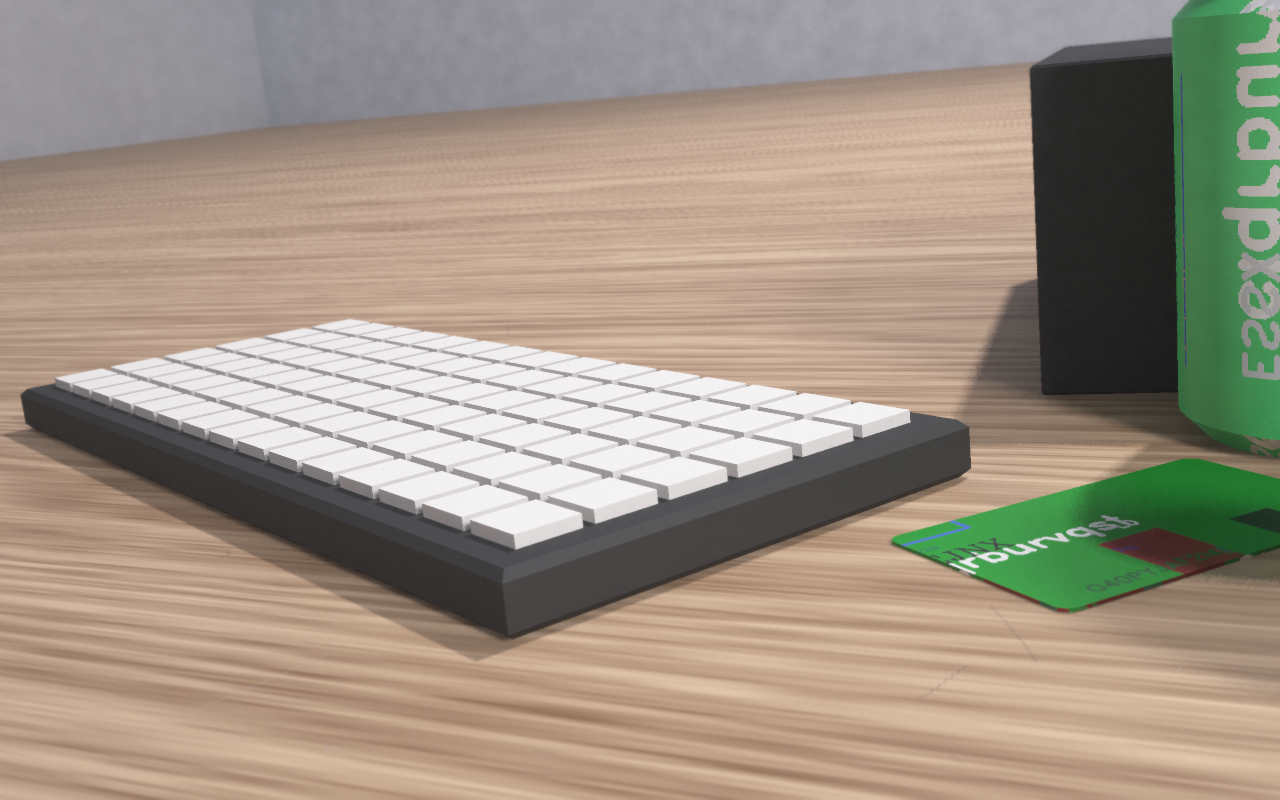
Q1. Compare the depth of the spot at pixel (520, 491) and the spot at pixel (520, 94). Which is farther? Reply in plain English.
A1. Of the pair the spot at pixel (520, 491) and the spot at pixel (520, 94), the one farther out is the spot at pixel (520, 94).

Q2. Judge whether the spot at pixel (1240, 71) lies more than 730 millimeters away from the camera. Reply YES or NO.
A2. NO.

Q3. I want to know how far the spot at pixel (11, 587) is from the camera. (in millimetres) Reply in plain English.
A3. Along the camera's viewing axis, the spot at pixel (11, 587) is 341 millimeters out.

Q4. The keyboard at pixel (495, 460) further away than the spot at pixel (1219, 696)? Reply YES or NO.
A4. YES.

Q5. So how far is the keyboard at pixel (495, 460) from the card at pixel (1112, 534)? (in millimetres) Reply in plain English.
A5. Measured point to point, the keyboard at pixel (495, 460) and the card at pixel (1112, 534) are 135 millimeters apart.

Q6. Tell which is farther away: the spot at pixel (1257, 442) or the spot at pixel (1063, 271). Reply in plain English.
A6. In this photo, of the spot at pixel (1257, 442) and the spot at pixel (1063, 271), the more distant one is the spot at pixel (1063, 271).

